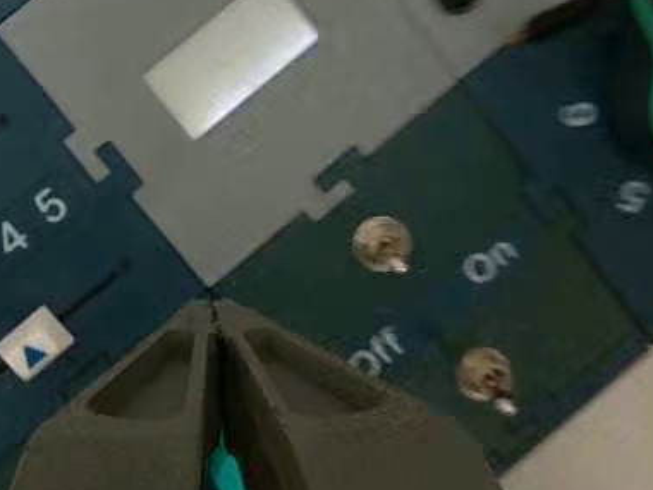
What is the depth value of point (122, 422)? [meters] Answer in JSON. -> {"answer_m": 0.086}
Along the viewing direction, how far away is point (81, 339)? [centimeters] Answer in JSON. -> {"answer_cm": 21.4}
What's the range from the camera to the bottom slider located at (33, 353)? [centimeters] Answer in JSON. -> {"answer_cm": 20.6}
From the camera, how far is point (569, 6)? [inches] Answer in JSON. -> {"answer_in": 9.4}
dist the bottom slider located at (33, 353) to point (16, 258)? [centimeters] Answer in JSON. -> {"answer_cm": 2.8}
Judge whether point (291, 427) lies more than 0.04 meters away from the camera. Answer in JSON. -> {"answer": true}
